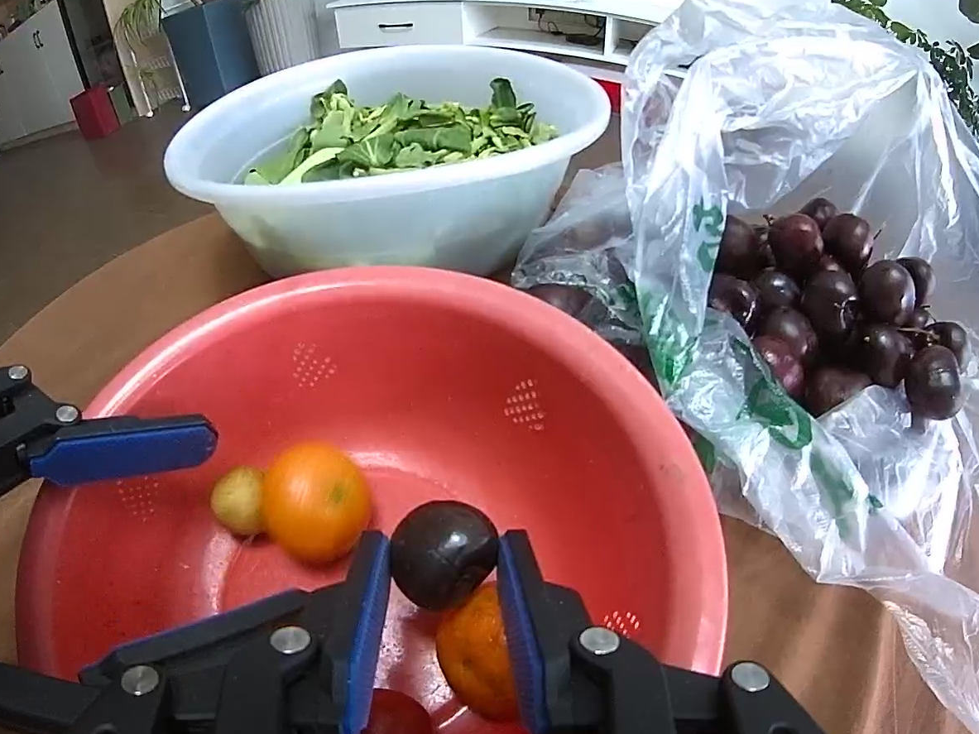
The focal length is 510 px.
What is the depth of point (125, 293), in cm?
27.4
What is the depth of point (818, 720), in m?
0.115
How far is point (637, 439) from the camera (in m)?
0.127
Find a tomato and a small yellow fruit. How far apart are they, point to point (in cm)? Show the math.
Tomato: pixel (317, 498), depth ≈ 15.4 cm
Small yellow fruit: pixel (234, 501), depth ≈ 15.9 cm
Gap across the image ≈ 3.1 cm
Depth gap = 15.9 − 15.4 = 0.5 cm
Distance = √(gap across the image² + depth gap²) = √(3.1² + 0.5²) = 3.1 cm
